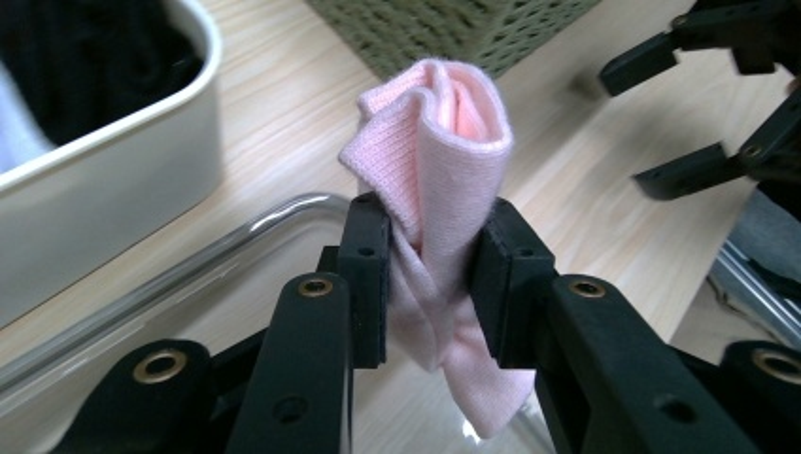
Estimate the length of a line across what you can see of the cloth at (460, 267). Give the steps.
Real size ≈ 8.8 cm
Opposite edges: (404, 72), (505, 423)
Size in pixels = sqrt((505 - 404)^2 + (423 - 72)^2) = 365 px
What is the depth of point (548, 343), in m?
0.076
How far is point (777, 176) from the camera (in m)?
0.177
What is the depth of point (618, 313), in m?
0.068
